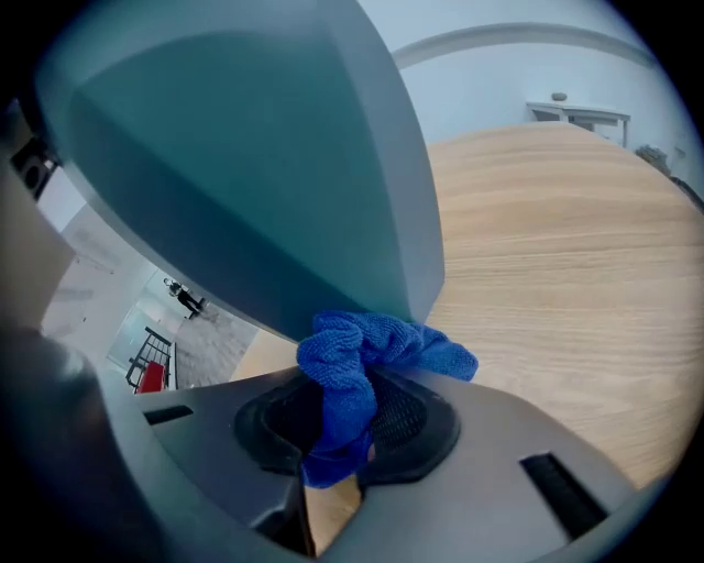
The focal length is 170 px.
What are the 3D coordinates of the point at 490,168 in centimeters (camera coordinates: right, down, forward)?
(26.1, -20.4, 22.0)

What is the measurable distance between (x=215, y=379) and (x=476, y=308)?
2.713 meters

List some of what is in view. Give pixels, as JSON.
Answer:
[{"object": "blue cloth", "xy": [369, 348]}]

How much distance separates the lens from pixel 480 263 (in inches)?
5.39

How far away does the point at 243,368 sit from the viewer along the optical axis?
0.229 metres

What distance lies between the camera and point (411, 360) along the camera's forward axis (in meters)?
0.103

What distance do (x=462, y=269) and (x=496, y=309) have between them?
0.051 meters

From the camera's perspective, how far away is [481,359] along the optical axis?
0.096 metres

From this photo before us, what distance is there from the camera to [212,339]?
2324 millimetres

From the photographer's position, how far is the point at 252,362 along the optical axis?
229 millimetres

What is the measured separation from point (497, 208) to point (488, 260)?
0.309ft

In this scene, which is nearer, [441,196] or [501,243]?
[501,243]

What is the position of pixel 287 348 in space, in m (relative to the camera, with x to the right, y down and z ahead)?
(-0.085, 0.095, 0.213)

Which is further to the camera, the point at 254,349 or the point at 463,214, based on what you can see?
the point at 254,349

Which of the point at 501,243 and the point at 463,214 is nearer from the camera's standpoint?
the point at 501,243

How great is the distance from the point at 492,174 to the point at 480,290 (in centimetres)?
25.0

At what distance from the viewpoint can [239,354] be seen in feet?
5.674

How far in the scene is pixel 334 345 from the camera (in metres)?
0.075
